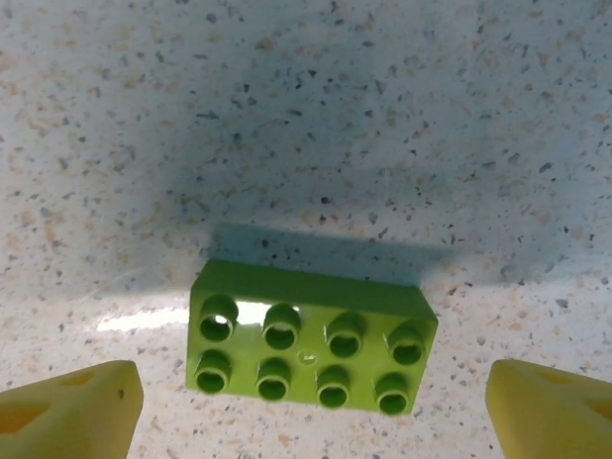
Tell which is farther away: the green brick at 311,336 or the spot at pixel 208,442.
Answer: the spot at pixel 208,442
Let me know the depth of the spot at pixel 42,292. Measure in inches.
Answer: Its depth is about 4.6 inches.
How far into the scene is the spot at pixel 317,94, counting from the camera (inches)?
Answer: 3.9 inches or so.
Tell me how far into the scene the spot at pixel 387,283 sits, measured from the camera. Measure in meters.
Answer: It's 0.115 meters away.
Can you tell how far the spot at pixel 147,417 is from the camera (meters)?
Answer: Its depth is about 0.132 meters.
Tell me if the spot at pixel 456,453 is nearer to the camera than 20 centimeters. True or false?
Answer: true
